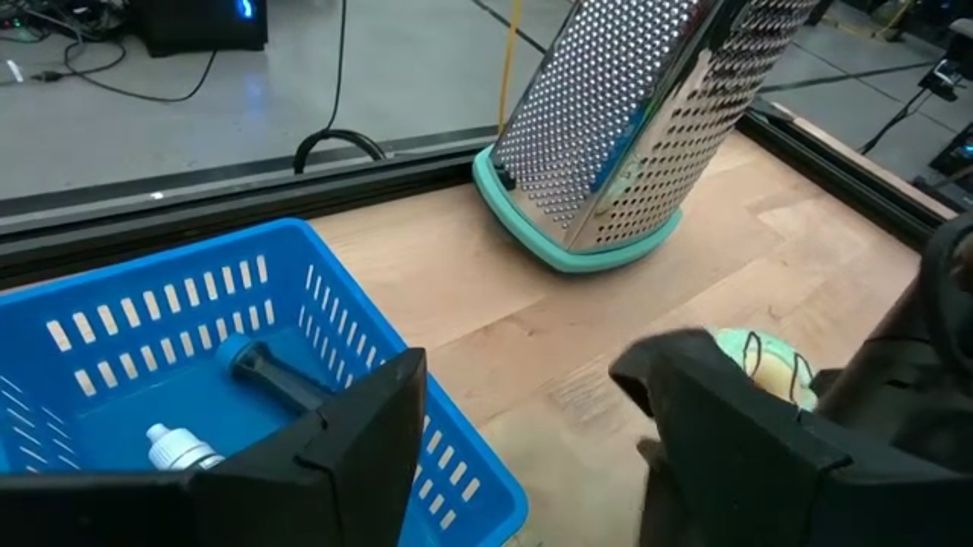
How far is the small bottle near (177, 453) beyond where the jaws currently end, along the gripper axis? About 4.4 centimetres.
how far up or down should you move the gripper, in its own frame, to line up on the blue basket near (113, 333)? Down by 2.7 centimetres.
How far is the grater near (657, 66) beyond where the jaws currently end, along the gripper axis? About 14.9 centimetres.
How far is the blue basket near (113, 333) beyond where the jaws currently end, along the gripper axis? About 6.8 centimetres.
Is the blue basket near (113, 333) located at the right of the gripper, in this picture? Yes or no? No.
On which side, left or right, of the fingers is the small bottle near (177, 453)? Left.
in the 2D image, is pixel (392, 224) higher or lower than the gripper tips Higher.
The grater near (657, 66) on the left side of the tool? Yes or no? No.
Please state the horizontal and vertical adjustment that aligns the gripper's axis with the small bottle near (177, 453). Left by 12.1 centimetres / down by 6.2 centimetres.
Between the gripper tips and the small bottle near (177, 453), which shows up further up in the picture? The gripper tips.
